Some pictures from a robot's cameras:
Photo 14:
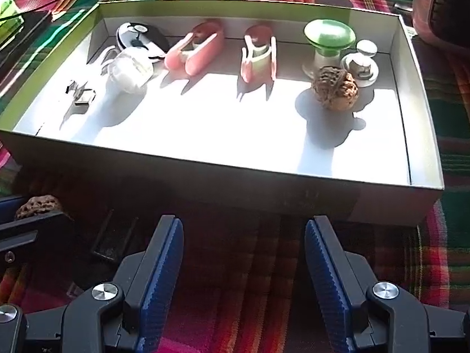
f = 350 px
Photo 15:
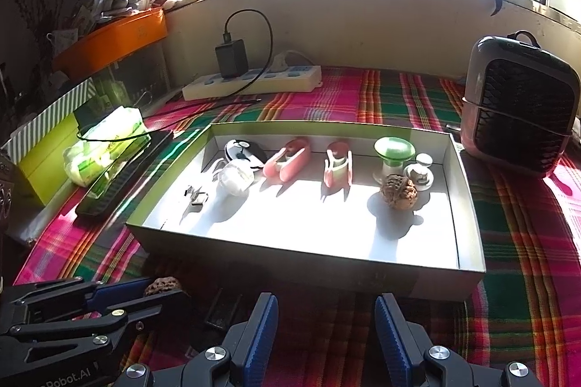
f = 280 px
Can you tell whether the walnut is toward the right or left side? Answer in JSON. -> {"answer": "right"}
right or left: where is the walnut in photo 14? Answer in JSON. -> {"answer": "right"}
